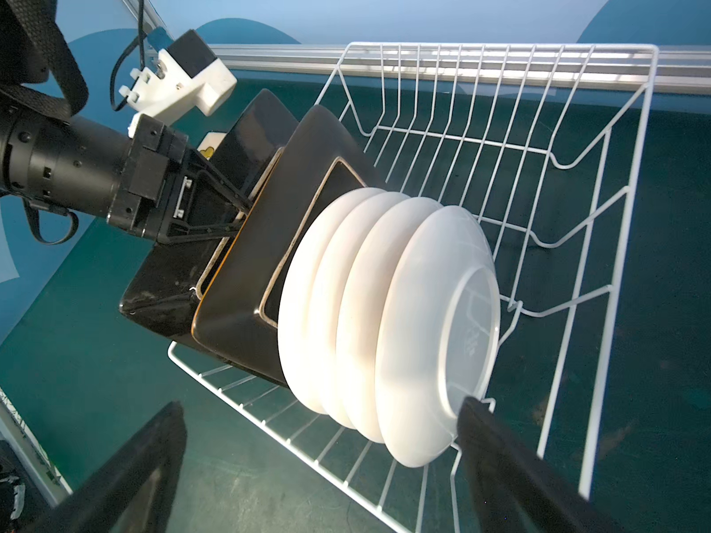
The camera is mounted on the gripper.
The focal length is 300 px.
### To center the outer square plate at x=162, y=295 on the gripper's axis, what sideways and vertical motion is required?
left 0.112 meters, then down 0.046 meters

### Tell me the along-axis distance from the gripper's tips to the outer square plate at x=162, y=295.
0.124 meters

